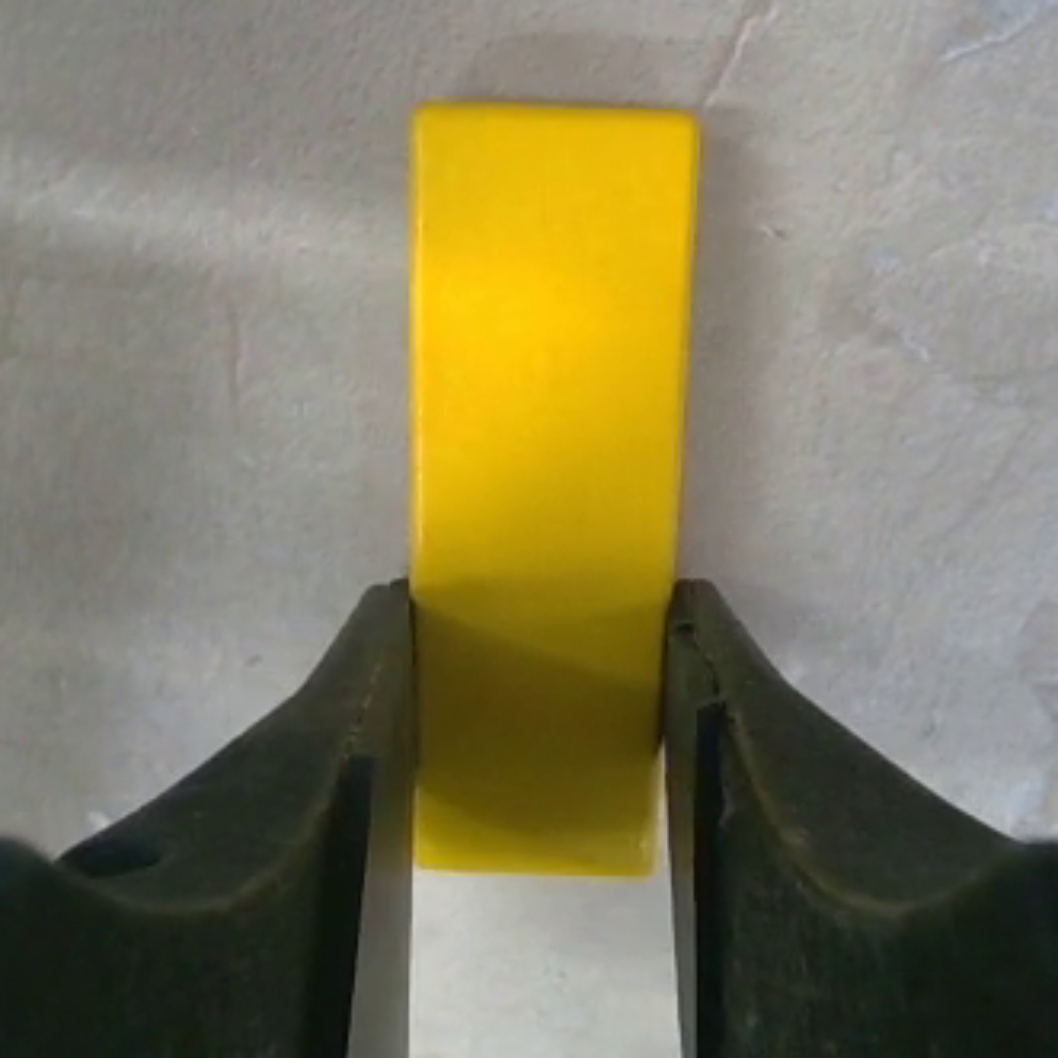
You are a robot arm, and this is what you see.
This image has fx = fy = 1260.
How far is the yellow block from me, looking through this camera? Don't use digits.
five inches
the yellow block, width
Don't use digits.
one inch
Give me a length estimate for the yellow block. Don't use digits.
three inches
